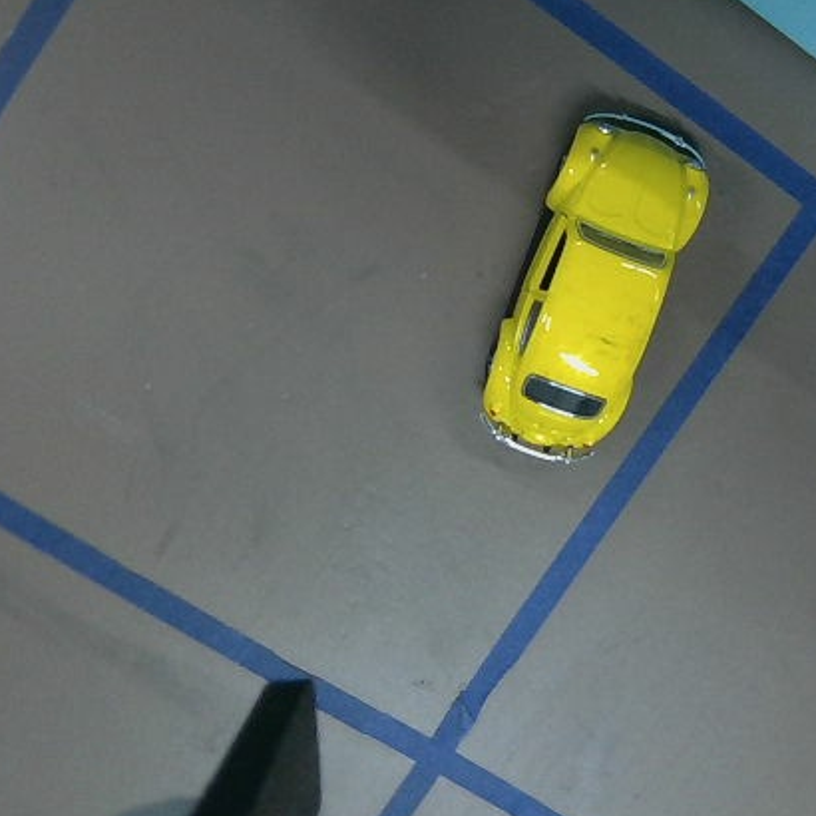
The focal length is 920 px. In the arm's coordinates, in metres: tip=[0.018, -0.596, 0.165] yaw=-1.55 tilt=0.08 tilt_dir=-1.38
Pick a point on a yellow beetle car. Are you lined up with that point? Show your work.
Yellow beetle car: at (627, 196)
Going straight down, the gripper lands at: (524, 491)
Error right in the picture ≈ 0.031 m
Error up in the picture ≈ 0.099 m
Picture right, in the arm's axes = (cos(yaw), sin(yaw)) = (cos(-1.55), sin(-1.55)) = (0.021, -1.000)
Picture up, in the arm's axes = (-sin(yaw), cos(yaw)) = (1.000, 0.021)
Move = error right * picture right + error up * picture up = 0.031 * (0.021, -1.000) + 0.099 * (1.000, 0.021) = (0.100, -0.029) m
Target = tip + move = (0.018, -0.596) + (0.100, -0.029) = (0.118, -0.625) m
Distance to move = sqrt(0.100^2 + (-0.029)^2) = 0.104 m
Lined up (within 0.02 m)? 0.104 >= 0.02, so no
